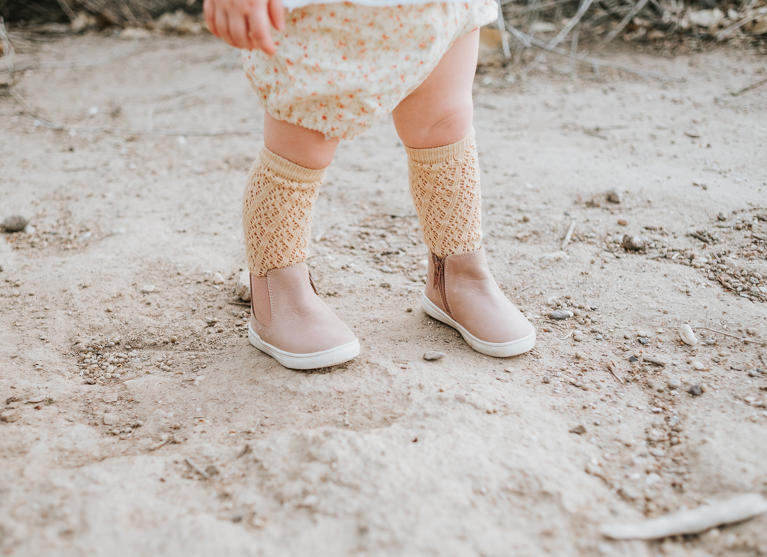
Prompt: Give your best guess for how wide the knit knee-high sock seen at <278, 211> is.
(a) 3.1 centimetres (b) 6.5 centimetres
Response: (b)

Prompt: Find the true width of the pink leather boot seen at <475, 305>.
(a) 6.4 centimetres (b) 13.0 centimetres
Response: (a)

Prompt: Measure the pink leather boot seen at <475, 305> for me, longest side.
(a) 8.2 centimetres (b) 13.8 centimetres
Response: (b)

